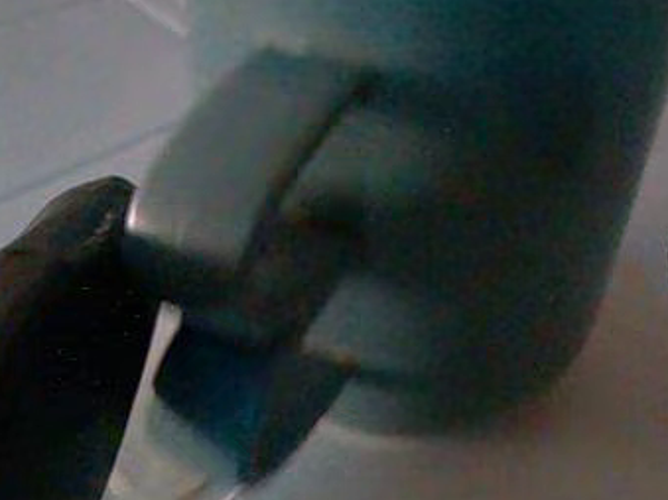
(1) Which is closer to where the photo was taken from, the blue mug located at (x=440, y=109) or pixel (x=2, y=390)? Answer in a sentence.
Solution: Between the blue mug located at (x=440, y=109) and pixel (x=2, y=390), the lens is nearest to pixel (x=2, y=390).
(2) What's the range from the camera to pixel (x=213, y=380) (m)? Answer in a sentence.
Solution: The distance from the camera to pixel (x=213, y=380) is 0.08 metres.
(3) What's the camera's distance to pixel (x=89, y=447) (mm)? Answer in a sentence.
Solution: The camera sees pixel (x=89, y=447) at a depth of 79 millimetres.
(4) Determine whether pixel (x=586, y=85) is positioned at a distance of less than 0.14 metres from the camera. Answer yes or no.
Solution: yes
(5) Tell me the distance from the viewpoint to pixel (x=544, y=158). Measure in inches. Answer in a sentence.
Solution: Looking through the camera, pixel (x=544, y=158) is about 4 inches away.
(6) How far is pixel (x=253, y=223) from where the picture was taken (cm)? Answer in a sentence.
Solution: The camera sees pixel (x=253, y=223) at a depth of 7 centimetres.
